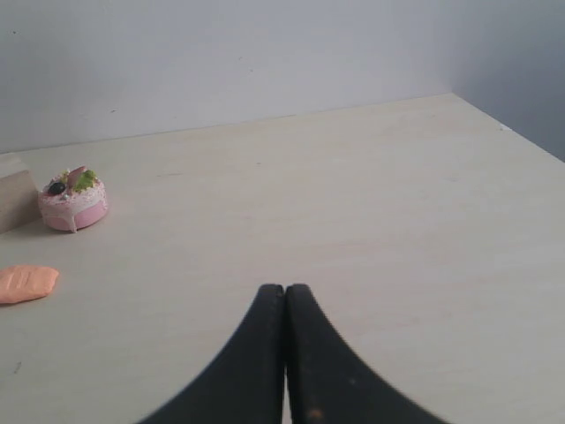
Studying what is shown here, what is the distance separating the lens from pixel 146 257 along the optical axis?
1.380 ft

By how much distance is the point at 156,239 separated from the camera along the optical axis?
0.443m

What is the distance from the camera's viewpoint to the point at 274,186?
0.517 m

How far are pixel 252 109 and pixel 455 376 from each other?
489 millimetres

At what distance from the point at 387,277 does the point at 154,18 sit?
0.455m

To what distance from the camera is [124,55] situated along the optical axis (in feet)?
1.988

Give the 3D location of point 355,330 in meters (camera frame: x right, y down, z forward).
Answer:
(0.057, 0.104, 0.335)

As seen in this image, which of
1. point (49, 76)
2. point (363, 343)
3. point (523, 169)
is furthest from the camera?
point (49, 76)

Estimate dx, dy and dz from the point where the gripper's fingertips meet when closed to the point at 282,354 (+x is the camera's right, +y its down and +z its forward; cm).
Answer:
(-0.1, 0.2, -2.3)

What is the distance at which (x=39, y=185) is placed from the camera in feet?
1.810

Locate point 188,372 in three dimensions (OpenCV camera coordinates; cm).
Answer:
(-6.6, 12.6, 31.2)

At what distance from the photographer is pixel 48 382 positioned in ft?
1.023

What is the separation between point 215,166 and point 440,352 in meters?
0.355

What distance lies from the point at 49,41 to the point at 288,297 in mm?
608

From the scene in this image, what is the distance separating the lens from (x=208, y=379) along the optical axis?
72 millimetres

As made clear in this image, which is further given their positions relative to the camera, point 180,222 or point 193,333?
point 180,222

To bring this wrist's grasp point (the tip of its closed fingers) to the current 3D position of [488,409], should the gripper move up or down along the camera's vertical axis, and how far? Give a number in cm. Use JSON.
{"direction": "down", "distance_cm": 10.2}

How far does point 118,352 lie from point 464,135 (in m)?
0.505

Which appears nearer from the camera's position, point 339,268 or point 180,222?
point 339,268

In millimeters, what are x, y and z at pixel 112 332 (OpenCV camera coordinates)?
(-133, 108, 346)

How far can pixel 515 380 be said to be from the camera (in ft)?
0.967

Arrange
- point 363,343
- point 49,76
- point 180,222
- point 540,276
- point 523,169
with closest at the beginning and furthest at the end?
point 363,343 < point 540,276 < point 180,222 < point 523,169 < point 49,76

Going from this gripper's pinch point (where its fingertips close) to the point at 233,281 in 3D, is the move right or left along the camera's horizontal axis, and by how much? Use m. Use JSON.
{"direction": "left", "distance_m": 0.044}

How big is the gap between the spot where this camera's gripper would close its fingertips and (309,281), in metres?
0.266

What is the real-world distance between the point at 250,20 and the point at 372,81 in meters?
0.214

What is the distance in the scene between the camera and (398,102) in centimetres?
71.1
